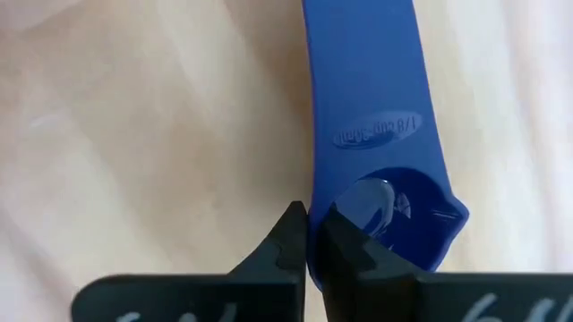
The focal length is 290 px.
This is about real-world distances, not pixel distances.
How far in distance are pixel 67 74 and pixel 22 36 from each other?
1.7 cm

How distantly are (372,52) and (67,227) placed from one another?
0.130 meters

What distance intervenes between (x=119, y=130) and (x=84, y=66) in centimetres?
2.4

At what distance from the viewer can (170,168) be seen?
109mm

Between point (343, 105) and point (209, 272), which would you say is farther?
point (209, 272)

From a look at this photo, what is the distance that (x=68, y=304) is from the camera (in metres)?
0.123

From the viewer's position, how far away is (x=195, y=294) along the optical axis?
0.035 metres

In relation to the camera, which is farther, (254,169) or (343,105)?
(254,169)

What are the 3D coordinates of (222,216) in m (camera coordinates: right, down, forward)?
(-0.024, 0.022, 0.116)

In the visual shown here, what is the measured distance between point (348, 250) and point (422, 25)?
82mm

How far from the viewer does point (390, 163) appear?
0.309 feet

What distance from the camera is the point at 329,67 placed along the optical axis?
8.8cm

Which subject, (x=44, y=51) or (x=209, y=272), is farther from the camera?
(x=209, y=272)

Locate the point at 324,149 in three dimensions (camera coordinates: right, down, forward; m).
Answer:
(0.013, -0.004, 0.090)

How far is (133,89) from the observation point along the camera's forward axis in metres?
0.101

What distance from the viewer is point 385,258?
0.064 metres

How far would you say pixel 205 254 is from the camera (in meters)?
0.120
